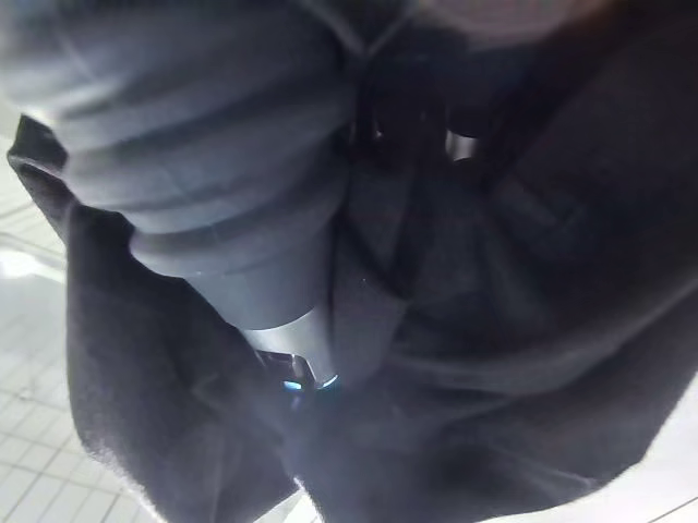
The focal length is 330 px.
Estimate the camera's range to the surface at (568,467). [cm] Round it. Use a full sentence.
From where the picture was taken, the surface at (568,467) is about 9 centimeters away.
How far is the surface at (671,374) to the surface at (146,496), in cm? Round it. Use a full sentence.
From the surface at (671,374) to the surface at (146,496) it is 12 centimeters.
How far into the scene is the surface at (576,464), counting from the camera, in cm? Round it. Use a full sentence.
The z-distance from the camera to the surface at (576,464) is 9 centimeters.
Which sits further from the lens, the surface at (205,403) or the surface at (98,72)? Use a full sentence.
Checking the surface at (98,72) against the surface at (205,403), the farther from the camera turns out to be the surface at (205,403).
